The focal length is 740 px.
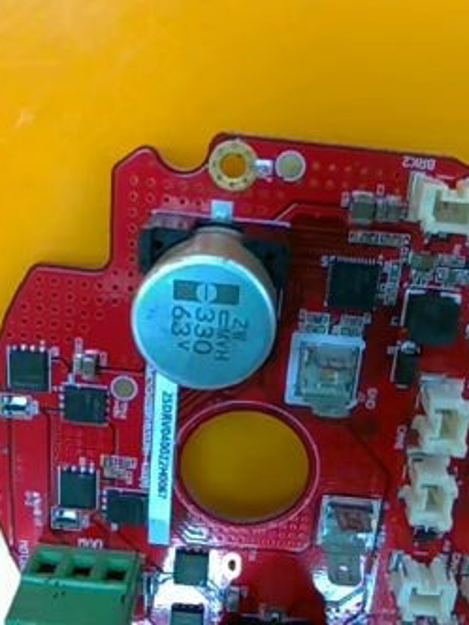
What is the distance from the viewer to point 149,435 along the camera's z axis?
105 millimetres

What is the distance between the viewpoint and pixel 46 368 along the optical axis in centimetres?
10.2

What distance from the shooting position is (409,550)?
0.108 metres

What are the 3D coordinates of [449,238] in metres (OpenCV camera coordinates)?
(0.027, -0.009, 0.092)

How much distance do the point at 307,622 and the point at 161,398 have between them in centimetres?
4.3

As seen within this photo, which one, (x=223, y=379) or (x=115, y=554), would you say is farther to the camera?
(x=115, y=554)

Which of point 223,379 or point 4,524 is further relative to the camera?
point 4,524

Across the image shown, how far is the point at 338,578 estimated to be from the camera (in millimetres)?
110

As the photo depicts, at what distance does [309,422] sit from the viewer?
103 millimetres

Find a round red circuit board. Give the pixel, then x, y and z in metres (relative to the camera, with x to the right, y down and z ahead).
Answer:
(311, 428), at (0.011, 0.016, 0.103)

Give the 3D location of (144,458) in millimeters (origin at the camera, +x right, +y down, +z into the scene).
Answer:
(-13, 21, 106)

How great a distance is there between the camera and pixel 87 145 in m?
0.096

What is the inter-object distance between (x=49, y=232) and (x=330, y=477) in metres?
0.052

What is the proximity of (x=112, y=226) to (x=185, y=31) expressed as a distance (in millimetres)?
26

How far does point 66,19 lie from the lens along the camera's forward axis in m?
0.091

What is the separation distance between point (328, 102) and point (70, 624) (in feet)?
0.253

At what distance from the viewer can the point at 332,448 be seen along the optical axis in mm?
104
